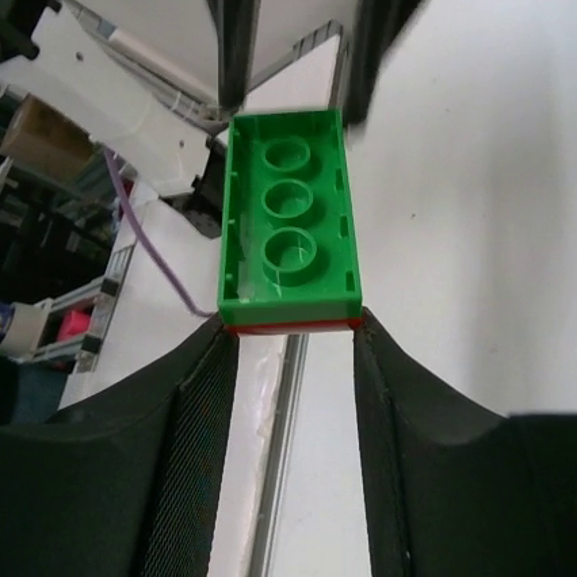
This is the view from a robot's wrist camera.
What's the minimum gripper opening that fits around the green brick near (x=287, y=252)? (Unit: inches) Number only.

1.2

